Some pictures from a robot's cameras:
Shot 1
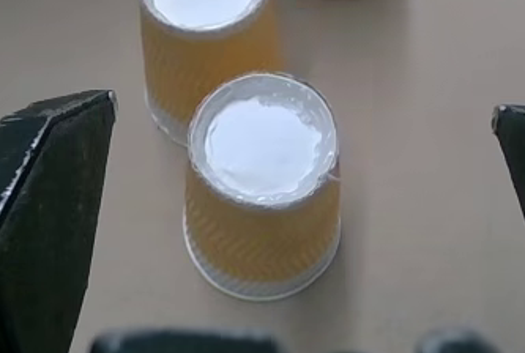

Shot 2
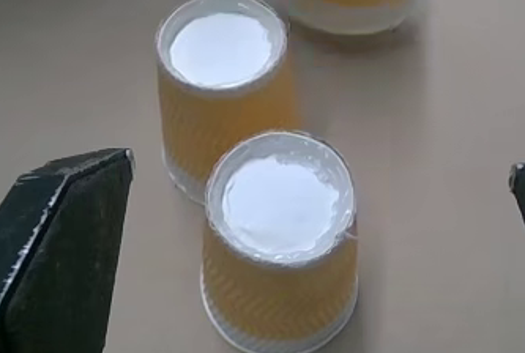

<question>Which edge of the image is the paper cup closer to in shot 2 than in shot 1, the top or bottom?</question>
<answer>bottom</answer>
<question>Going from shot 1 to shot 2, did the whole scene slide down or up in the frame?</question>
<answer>down</answer>
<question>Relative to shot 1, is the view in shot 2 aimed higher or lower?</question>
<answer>higher</answer>
